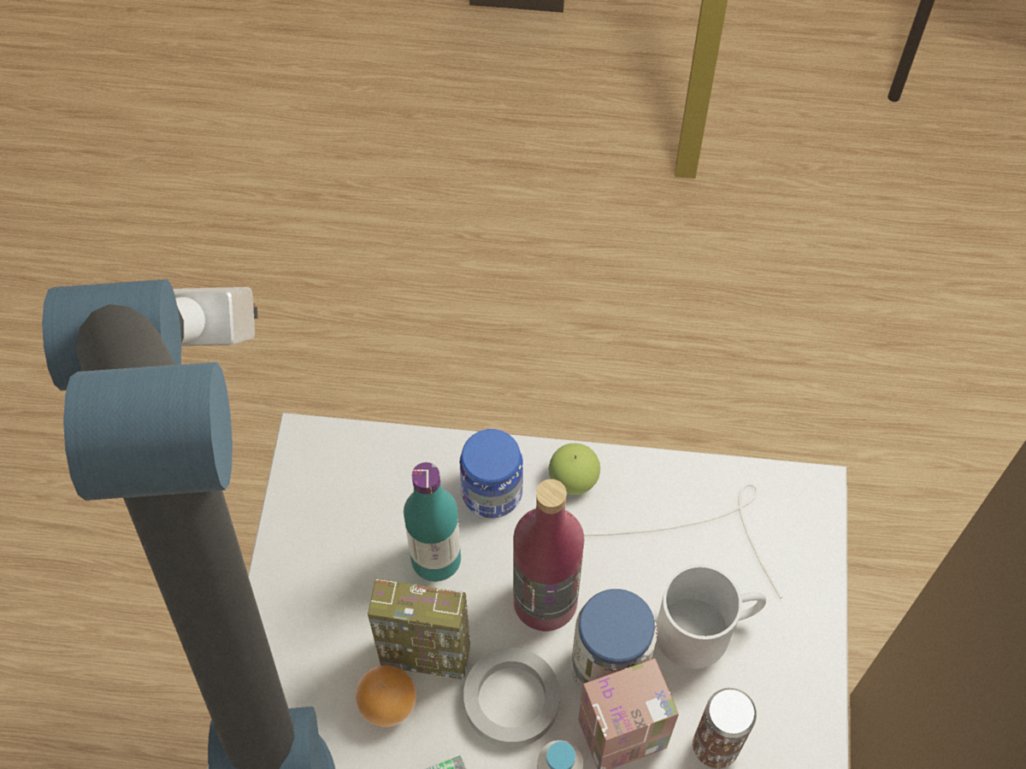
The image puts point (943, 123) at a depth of 3.2 metres.
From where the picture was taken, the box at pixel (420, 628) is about 1.5 metres away.
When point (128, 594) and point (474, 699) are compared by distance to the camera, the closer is point (474, 699).
